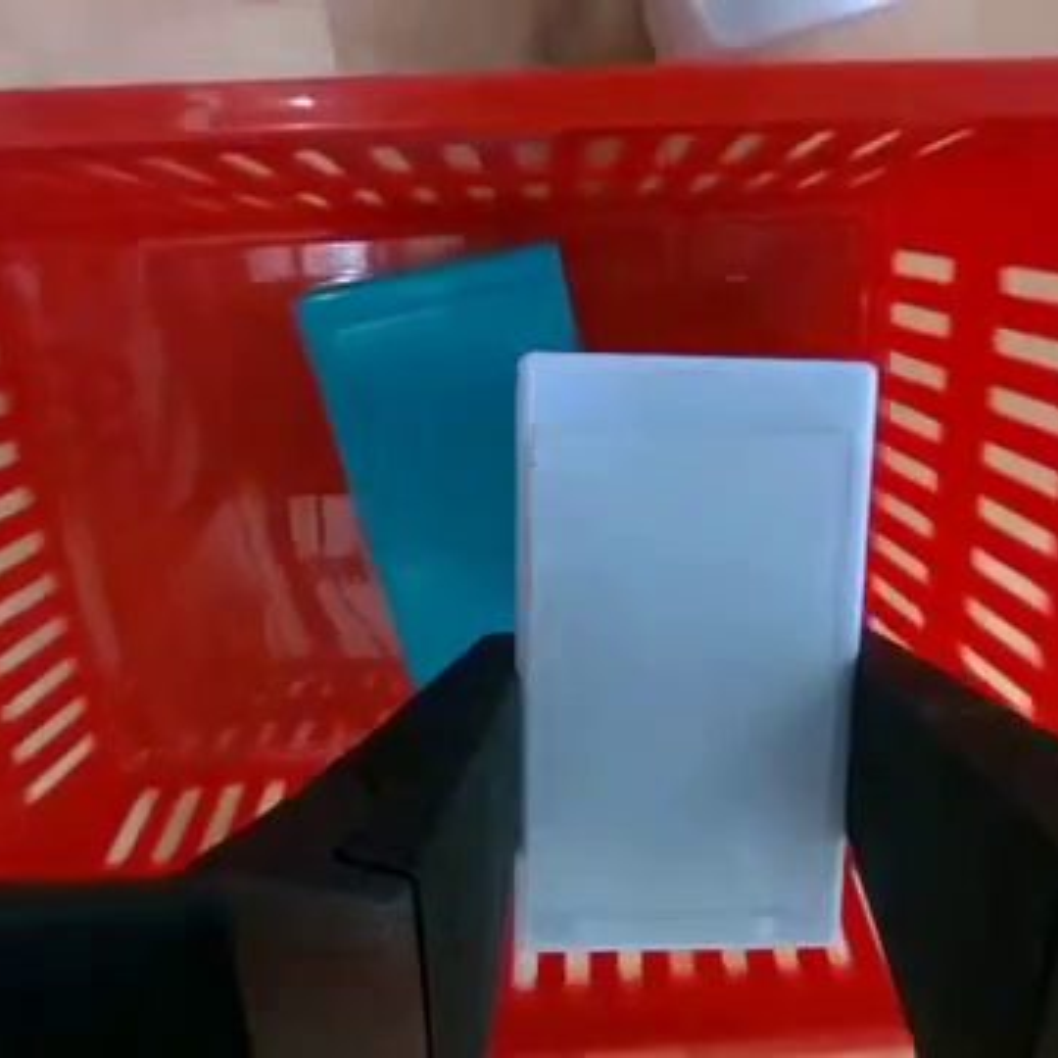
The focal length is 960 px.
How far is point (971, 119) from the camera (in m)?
0.088
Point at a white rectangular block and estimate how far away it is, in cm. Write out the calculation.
Pixel: (689, 456)
Edges: (696, 360), (696, 947)
Apparent span = 947 − 360 = 587 px
True span ≈ 6.1 cm
Distance = focal length × true span / apparent span = 960 × 6.1 / 587 = 10.0 cm
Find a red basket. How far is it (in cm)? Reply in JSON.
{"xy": [30, 650], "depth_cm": 14.3}
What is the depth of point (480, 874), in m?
0.078
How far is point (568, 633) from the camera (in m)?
0.094
